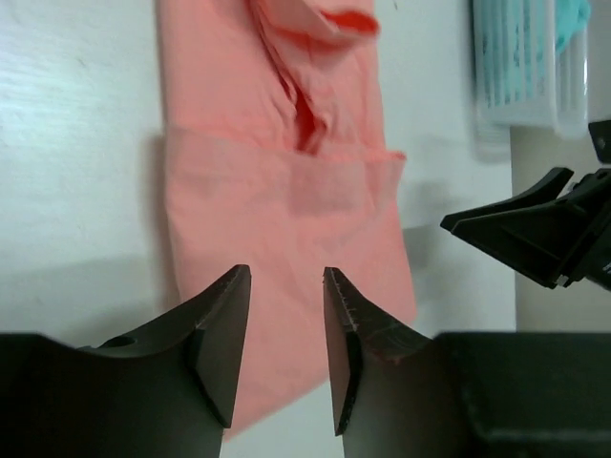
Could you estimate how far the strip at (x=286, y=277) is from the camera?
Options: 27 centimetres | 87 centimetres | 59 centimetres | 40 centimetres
27 centimetres

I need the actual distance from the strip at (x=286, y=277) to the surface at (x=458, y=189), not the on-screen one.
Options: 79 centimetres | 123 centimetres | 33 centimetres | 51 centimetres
33 centimetres

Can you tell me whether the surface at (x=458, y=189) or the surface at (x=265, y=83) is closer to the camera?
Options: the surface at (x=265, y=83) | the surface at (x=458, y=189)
the surface at (x=265, y=83)

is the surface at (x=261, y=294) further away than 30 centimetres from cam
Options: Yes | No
No

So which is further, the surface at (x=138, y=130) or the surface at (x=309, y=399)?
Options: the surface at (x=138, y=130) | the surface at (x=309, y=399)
the surface at (x=309, y=399)

